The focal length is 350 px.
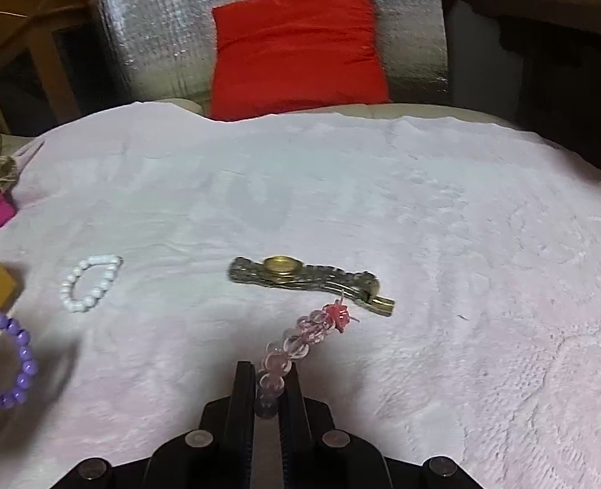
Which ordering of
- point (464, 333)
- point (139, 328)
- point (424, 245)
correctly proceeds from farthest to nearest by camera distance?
point (424, 245) > point (139, 328) > point (464, 333)

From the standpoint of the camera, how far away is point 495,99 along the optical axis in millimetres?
819

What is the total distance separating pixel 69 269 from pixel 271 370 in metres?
0.278

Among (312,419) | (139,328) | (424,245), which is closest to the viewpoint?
(312,419)

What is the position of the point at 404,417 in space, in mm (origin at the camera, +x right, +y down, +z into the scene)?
(53, 82, 150)

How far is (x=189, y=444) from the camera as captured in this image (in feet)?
0.228

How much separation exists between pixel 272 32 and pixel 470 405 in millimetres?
831

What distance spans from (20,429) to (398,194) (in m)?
0.356

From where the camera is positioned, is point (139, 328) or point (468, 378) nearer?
point (468, 378)

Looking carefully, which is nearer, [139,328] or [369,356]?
[369,356]

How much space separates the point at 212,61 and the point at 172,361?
963 mm

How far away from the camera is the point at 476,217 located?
0.868 feet

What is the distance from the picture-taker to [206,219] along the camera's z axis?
0.314 metres

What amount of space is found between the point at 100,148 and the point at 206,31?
0.529 metres

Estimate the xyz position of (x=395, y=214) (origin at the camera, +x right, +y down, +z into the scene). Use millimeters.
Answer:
(78, -26, 280)

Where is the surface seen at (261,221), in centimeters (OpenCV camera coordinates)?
(-3.3, -2.0, 29.6)

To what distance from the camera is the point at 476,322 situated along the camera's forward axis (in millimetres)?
188

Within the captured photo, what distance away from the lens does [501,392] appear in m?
0.150

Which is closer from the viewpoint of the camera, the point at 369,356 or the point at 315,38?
the point at 369,356

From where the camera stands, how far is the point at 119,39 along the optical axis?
0.861 m

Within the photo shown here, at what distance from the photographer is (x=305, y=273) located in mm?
234

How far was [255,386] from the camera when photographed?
0.107 meters

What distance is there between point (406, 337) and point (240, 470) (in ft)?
0.464
